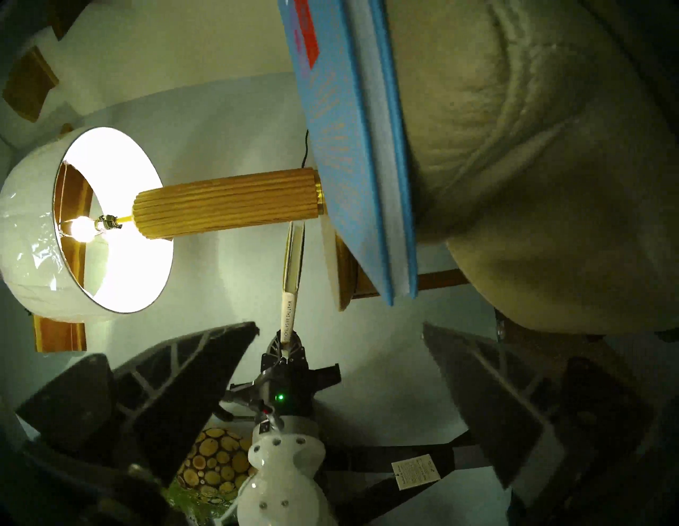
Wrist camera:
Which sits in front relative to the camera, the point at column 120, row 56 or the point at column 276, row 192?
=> point at column 276, row 192
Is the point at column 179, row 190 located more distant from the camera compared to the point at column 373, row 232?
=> Yes
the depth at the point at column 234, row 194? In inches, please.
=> 21.4
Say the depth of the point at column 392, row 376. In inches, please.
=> 34.5
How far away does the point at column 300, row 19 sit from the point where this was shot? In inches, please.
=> 5.0
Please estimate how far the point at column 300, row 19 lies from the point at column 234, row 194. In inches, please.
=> 18.1
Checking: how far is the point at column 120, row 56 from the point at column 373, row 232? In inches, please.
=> 55.9
